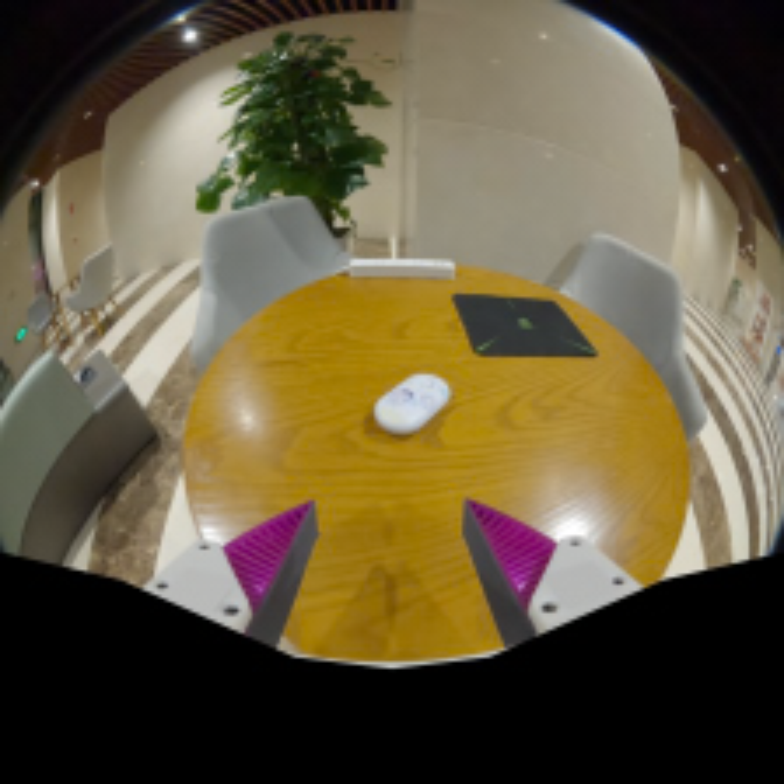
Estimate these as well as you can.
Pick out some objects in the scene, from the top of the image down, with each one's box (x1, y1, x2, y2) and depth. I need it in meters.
1. grey chair: [192, 196, 350, 371]; 1.019 m
2. white rectangular box: [350, 259, 455, 280]; 0.645 m
3. black mouse pad: [455, 294, 598, 357]; 0.509 m
4. white computer mouse: [374, 374, 452, 434]; 0.351 m

